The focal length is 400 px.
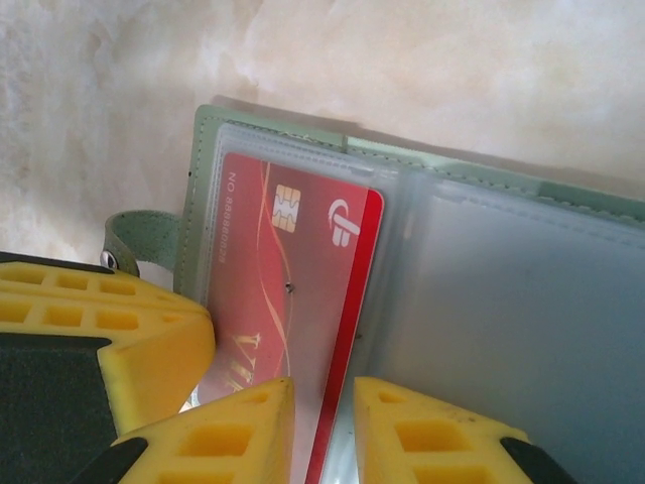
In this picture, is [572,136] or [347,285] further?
[347,285]

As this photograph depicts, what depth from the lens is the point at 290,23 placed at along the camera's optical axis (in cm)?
10.8

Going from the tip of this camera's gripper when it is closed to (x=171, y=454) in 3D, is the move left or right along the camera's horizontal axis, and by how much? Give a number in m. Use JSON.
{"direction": "left", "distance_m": 0.024}

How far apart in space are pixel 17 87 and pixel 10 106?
0.062 feet

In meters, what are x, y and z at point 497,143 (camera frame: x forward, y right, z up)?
(0.079, 0.035, 0.020)

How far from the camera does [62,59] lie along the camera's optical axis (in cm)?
19.9

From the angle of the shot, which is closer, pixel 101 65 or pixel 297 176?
pixel 297 176

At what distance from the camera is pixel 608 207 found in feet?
0.218

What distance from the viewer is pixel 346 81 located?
9.9 centimetres

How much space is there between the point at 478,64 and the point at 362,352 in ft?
0.220

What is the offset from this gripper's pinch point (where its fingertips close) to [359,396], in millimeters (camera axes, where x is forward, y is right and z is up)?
(-11, 7, 4)

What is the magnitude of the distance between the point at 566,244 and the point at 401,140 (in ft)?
0.136

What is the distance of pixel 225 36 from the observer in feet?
0.409

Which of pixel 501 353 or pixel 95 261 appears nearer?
pixel 501 353

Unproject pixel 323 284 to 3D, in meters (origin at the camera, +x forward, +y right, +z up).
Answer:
(0.097, 0.000, -0.009)

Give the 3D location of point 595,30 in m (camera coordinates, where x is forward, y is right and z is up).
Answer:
(0.068, 0.047, 0.037)

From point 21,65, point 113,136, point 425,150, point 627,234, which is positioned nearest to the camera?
point 627,234

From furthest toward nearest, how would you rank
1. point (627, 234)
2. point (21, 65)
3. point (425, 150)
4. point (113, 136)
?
point (21, 65) → point (113, 136) → point (425, 150) → point (627, 234)

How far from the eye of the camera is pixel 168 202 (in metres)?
0.150

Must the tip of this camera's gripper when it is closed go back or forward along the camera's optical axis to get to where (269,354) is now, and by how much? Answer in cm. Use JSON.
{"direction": "forward", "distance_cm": 1.8}

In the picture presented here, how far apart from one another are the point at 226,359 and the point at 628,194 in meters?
0.110

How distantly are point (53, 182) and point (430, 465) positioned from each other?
9.37 inches

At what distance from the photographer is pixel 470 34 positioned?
0.080 m

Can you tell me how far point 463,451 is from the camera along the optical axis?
62 mm

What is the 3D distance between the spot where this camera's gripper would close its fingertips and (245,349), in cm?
3.4

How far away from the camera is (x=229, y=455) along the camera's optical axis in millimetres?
71
